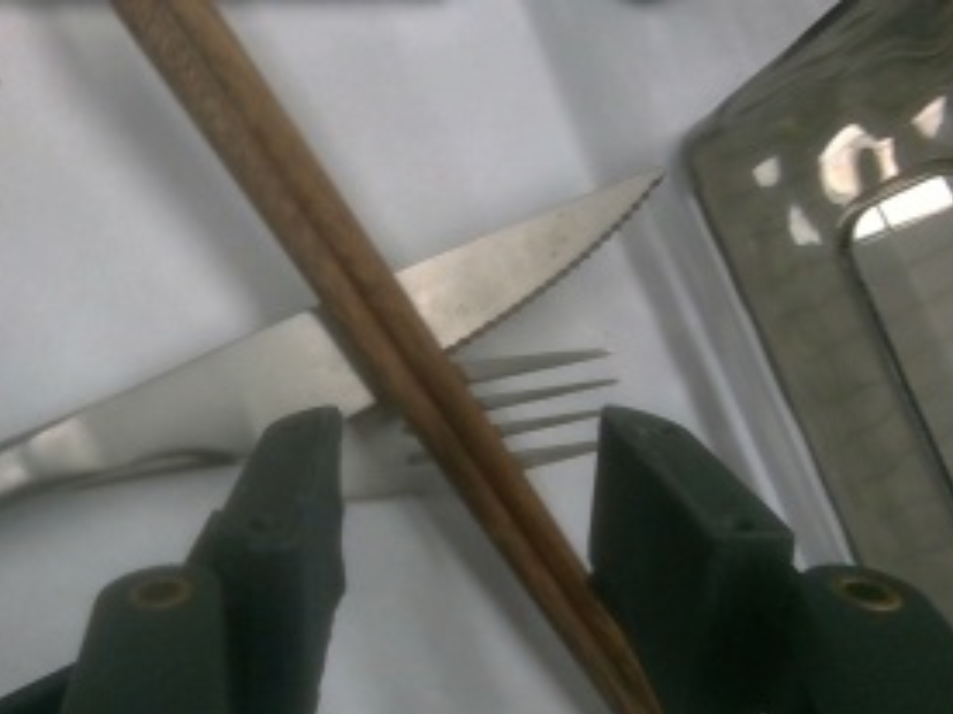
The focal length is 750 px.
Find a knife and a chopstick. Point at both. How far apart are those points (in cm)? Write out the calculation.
Knife: pixel (191, 415), depth: about 12.6 cm
Chopstick: pixel (533, 536), depth: about 13.5 cm
Offset in the image plane: about 6.3 cm
Depth offset = 13.5 - 12.6 = 0.9 cm
Total distance = sqrt(offset in the image plane^2 + depth offset^2) = sqrt(6.3^2 + 0.9^2) = 6.4 cm
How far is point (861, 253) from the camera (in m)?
0.14
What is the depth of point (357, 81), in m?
0.16
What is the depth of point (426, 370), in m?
0.13
